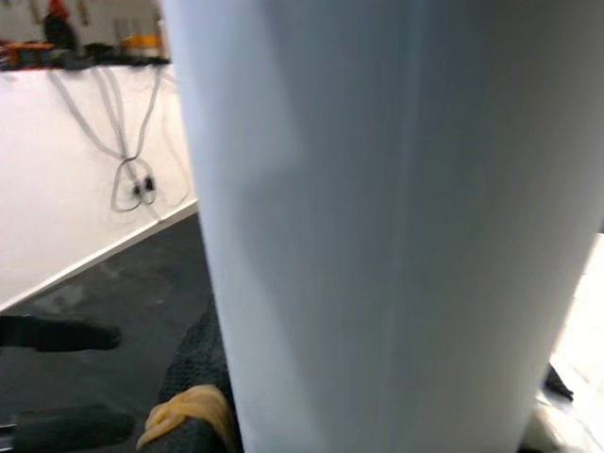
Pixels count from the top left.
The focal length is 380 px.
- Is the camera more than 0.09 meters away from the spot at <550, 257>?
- No
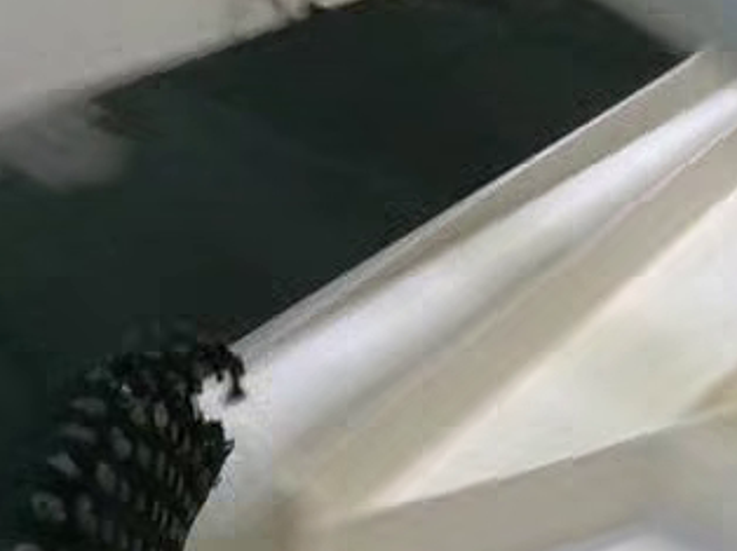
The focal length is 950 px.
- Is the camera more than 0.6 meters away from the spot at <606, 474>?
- No
